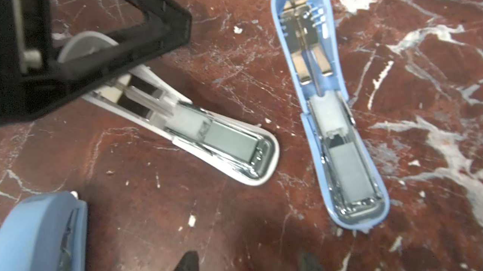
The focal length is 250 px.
The white stapler @ 206,134: which way does the blue stapler @ 330,110 have to move to get there, right or left? left
Which vertical direction in image space increases the gripper's clearance from the white stapler @ 206,134? down
